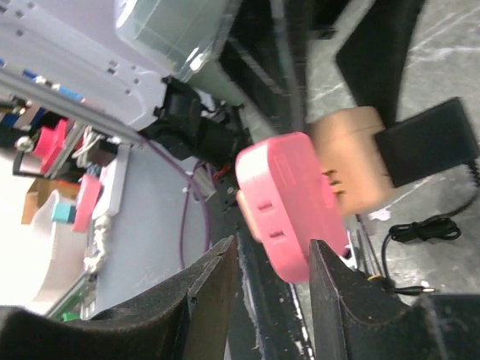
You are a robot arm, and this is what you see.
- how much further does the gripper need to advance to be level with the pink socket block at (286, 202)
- 0.020 m
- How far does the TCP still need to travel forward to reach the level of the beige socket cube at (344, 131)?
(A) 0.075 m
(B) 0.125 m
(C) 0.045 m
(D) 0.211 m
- A
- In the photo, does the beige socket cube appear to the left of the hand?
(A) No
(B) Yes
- A
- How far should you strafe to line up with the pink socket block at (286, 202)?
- right 0.006 m
